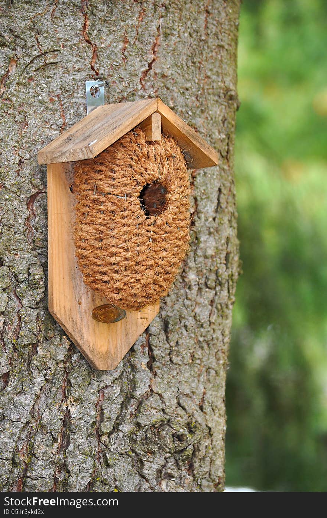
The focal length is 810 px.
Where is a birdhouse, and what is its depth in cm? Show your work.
Position in the image: (117, 220)
Edges: (92, 363), (142, 100)
Apparent size = √((142 - 92)² + (363 - 100)²) = 268 px
Actual size ≈ 26.5 cm
Distance from the camera = focal length · actual size / apparent size = 810 · 26.5 / 268 = 80.1 cm
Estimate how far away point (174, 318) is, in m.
0.918
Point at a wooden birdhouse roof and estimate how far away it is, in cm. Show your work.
Position in the image: (122, 124)
Edges: (39, 150), (198, 133)
Apparent size = √((198 - 39)² + (150 - 133)²) = 160 px
Actual size ≈ 15.6 cm
Distance from the camera = focal length · actual size / apparent size = 810 · 15.6 / 160 = 79.0 cm
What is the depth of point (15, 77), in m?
0.842
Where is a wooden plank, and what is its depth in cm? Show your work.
Position in the image: (74, 287)
Edges: (48, 166), (113, 368)
Apparent size = √((113 - 48)² + (368 - 166)²) = 212 px
Actual size ≈ 21.7 cm
Distance from the camera = focal length · actual size / apparent size = 810 · 21.7 / 212 = 82.9 cm
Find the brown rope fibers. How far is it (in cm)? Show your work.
Position in the image: (133, 218)
Edges: (125, 309), (139, 130)
Apparent size = √((139 - 125)² + (309 - 130)²) = 180 px
Actual size ≈ 17.5 cm
Distance from the camera = focal length · actual size / apparent size = 810 · 17.5 / 180 = 78.8 cm
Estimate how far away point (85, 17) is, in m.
0.865
